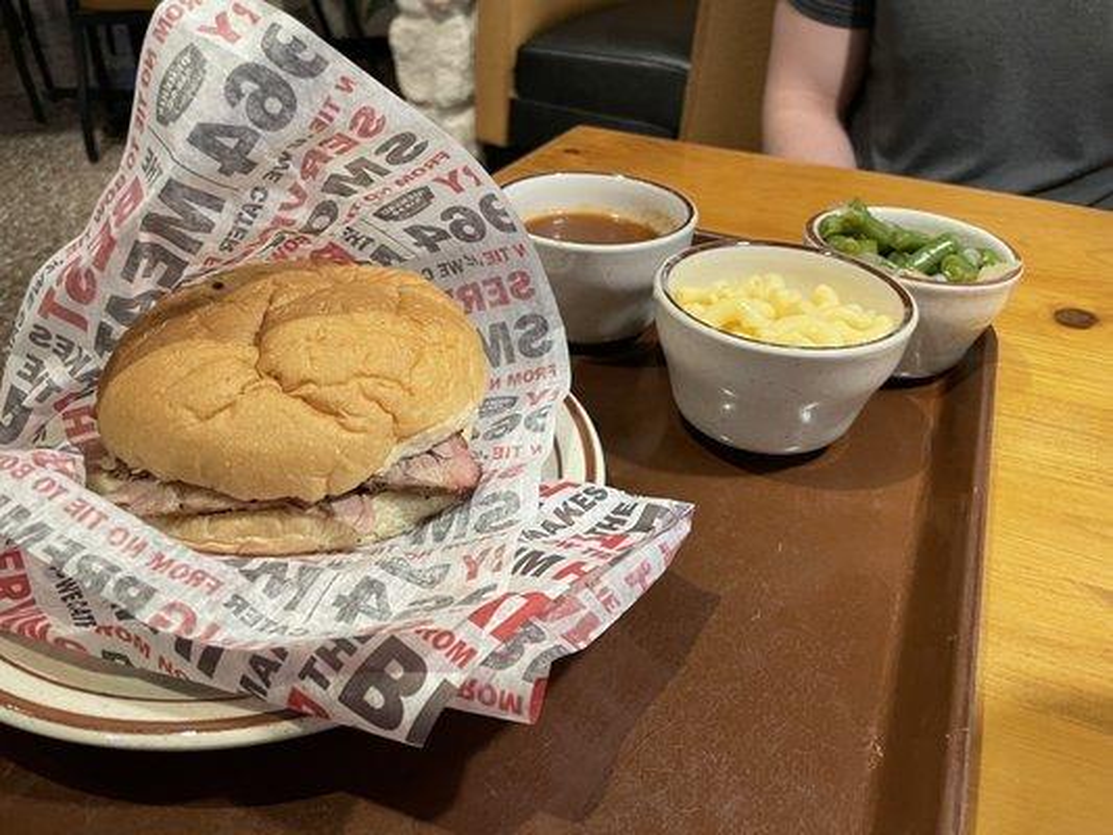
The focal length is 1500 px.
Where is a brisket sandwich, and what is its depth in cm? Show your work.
Pixel: (293, 408)
Edges: (101, 437), (485, 378)
Size in the image = √((485 − 101)² + (437 − 378)²) = 389 px
True size ≈ 13.5 cm
Distance from the camera = focal length × true size ÷ size in the image = 1500 × 13.5 ÷ 389 = 52.1 cm
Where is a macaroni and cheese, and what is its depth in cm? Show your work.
Pixel: (782, 314)
Edges: (673, 297), (892, 330)
Size in the image = √((892 − 673)² + (330 − 297)²) = 221 px
True size ≈ 8.8 cm
Distance from the camera = focal length × true size ÷ size in the image = 1500 × 8.8 ÷ 221 = 59.7 cm
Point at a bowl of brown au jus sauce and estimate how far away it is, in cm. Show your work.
Pixel: (602, 247)
Edges: (571, 172), (637, 335)
Size in the image = √((637 − 571)² + (335 − 172)²) = 176 px
True size ≈ 7.7 cm
Distance from the camera = focal length × true size ÷ size in the image = 1500 × 7.7 ÷ 176 = 65.6 cm
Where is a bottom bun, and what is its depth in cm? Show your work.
Pixel: (301, 525)
Edges: (147, 520), (456, 504)
Size in the image = √((456 − 147)² + (520 − 504)²) = 309 px
True size ≈ 10.6 cm
Distance from the camera = focal length × true size ÷ size in the image = 1500 × 10.6 ÷ 309 = 51.5 cm
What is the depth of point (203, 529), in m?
0.514
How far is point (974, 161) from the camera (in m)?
0.881
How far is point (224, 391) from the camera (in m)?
0.512
